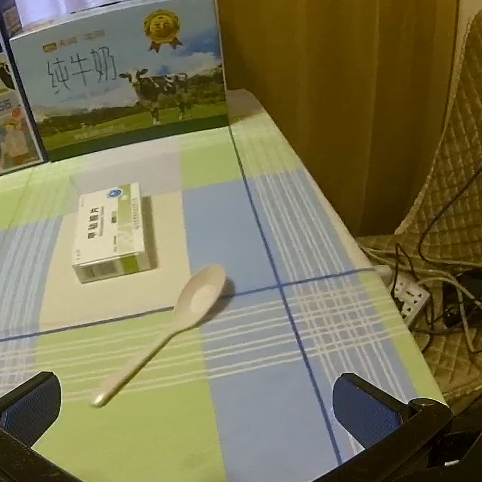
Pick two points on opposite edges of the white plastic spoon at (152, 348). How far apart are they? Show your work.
Physical size ≈ 14.4 cm
Edges: (111, 398), (222, 267)
Size in pixels = √((222 − 111)² + (398 − 267)²) = 172 px
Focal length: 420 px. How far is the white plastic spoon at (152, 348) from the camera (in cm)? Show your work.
Depth = focal length × physical size ÷ size in pixels = 420 × 14.4 ÷ 172 = 35.2 cm
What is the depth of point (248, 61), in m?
0.659
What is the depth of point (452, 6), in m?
0.595
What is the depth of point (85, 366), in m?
0.334
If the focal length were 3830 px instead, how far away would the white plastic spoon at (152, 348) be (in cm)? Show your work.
Depth = focal length × physical size ÷ size in pixels = 3830 × 14.4 ÷ 172 = 320.7 cm
